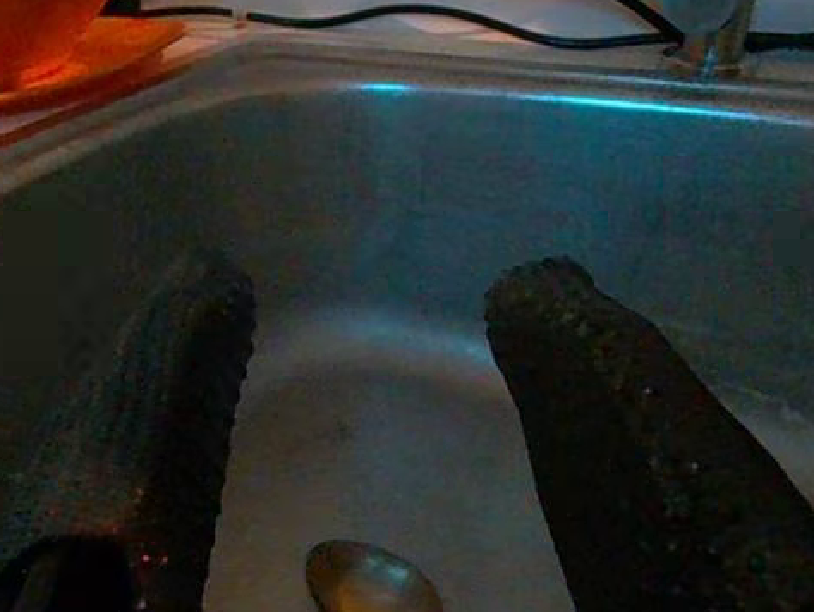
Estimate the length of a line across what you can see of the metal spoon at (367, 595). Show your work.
Physical size ~ 5.6 cm
Opposite edges: (311, 595), (440, 595)
Size in pixels = 440 - 311 = 129 px
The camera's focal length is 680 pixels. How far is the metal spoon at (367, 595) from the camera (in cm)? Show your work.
Distance = focal length * physical size / size in pixels = 680 * 5.6 / 129 = 29.5 cm
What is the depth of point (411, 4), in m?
0.44
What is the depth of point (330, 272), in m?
0.40
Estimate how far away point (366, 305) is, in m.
0.41
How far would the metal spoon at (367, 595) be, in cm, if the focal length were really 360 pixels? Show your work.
Distance = focal length * physical size / size in pixels = 360 * 5.6 / 129 = 15.6 cm
